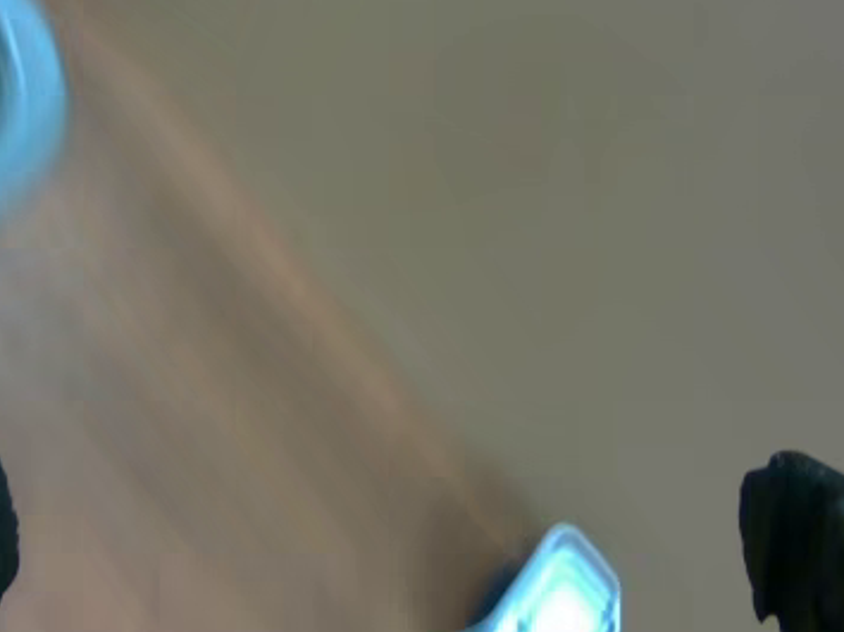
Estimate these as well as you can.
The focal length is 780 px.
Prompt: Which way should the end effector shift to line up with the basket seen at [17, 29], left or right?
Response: left

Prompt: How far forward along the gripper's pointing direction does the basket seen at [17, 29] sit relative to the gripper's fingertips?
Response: Still 20.9 cm.

